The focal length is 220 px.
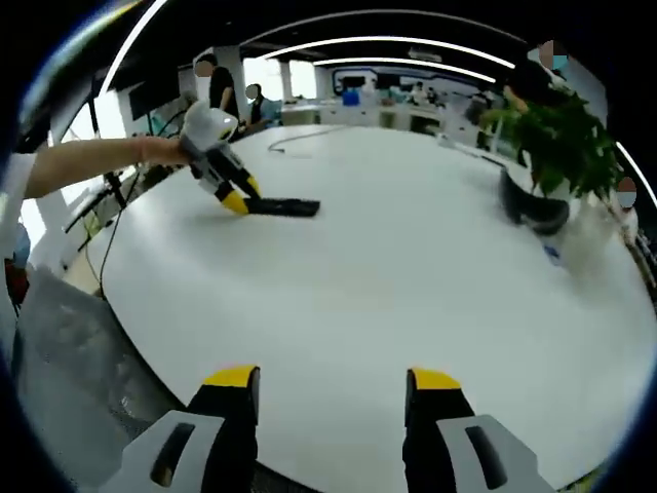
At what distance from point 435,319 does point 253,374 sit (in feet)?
0.562

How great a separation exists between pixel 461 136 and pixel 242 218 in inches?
103.34

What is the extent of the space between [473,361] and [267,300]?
213mm

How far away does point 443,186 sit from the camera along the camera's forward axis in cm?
40.0

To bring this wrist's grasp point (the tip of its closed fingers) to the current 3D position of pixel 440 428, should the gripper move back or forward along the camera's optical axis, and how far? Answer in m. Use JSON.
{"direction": "back", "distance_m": 0.077}

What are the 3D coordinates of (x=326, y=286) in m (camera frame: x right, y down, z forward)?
(-0.003, 0.023, 0.228)

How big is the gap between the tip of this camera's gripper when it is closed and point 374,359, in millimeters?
54

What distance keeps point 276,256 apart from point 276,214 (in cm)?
9.9

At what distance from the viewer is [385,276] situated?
23.3cm

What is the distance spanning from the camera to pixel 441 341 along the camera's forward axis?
17.2 cm

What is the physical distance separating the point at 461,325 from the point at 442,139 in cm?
80.7

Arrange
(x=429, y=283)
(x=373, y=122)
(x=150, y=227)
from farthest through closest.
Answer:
1. (x=373, y=122)
2. (x=150, y=227)
3. (x=429, y=283)

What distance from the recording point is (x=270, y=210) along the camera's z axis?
33.4 cm

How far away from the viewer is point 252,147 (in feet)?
2.458

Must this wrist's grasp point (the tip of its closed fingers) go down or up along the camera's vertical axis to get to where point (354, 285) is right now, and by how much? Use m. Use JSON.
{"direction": "up", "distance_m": 0.034}

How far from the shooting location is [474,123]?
1.734m

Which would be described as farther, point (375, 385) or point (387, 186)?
point (387, 186)

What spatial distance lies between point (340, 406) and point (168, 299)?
237 millimetres

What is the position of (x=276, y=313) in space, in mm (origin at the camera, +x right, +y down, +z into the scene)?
(-52, 49, 206)

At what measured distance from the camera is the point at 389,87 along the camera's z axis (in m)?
3.154

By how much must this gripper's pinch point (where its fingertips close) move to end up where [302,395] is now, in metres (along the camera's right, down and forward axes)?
(-0.033, 0.048, 0.021)

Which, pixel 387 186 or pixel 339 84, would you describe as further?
pixel 339 84

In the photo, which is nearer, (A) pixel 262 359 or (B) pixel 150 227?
(A) pixel 262 359

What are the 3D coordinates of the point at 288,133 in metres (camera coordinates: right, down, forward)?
(-0.196, -0.636, 0.903)

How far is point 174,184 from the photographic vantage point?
564mm

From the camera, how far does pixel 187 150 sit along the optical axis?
9.74 inches

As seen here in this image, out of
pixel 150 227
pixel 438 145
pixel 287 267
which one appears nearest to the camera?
pixel 287 267
